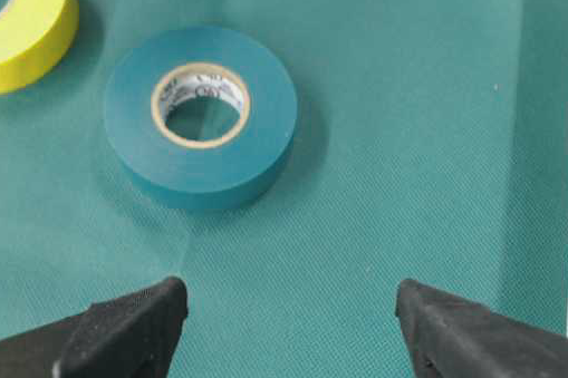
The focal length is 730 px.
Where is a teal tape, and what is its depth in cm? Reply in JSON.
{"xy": [183, 173], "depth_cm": 26.1}
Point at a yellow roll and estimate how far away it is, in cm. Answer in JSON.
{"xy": [5, 50], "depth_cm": 27.5}
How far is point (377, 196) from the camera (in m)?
0.283
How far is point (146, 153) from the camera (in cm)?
26.3
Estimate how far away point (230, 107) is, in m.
0.292
